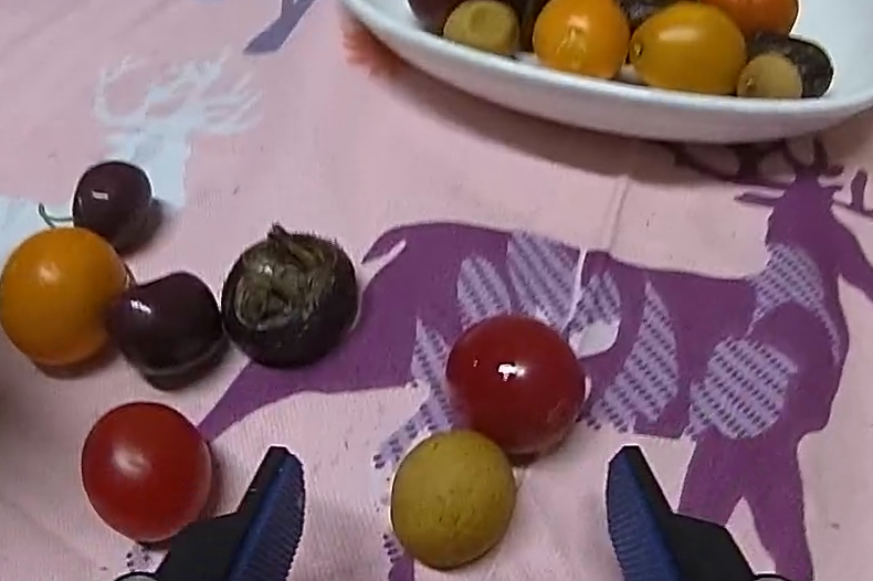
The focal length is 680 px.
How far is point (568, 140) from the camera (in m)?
0.225
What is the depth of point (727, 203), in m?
0.204
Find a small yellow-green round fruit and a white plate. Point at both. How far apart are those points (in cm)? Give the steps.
Small yellow-green round fruit: at (455, 482), depth ~ 12.7 cm
White plate: at (842, 13), depth ~ 26.8 cm
Gap across the image ~ 24.9 cm
Depth gap = 26.8 - 12.7 = 14.1 cm
Total distance = sqrt(gap across the image**2 + depth gap**2) = sqrt(24.9**2 + 14.1**2) = 28.6 cm
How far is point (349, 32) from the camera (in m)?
0.268
